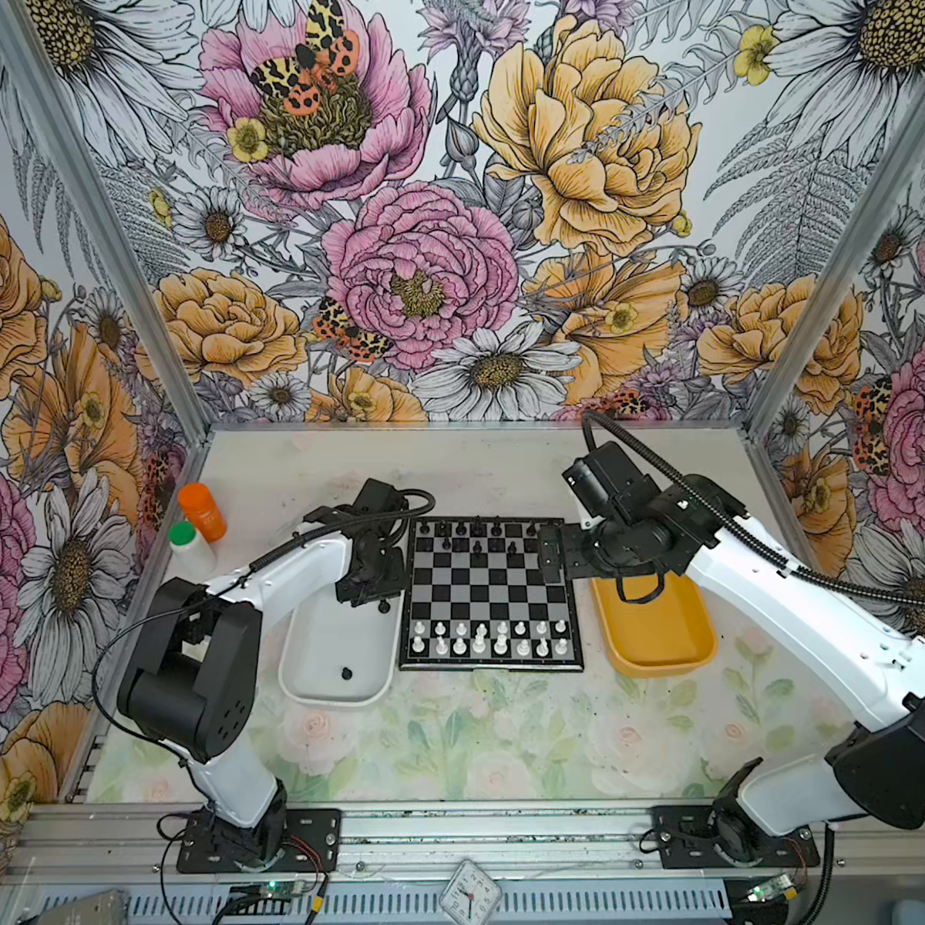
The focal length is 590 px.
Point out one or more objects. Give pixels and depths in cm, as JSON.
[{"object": "orange bottle", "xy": [200, 506], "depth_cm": 100.2}, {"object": "black white chess board", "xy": [477, 593], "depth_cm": 97.2}]
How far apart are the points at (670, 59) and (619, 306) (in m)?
0.379
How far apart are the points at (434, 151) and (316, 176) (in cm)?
18.6
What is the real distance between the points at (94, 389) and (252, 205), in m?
0.386
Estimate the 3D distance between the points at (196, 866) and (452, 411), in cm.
89.0
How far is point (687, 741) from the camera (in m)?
0.837
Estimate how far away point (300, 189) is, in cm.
91.7
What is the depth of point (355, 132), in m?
0.861
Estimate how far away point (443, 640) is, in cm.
89.7
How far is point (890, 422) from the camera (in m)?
0.910
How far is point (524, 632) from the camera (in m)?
0.920
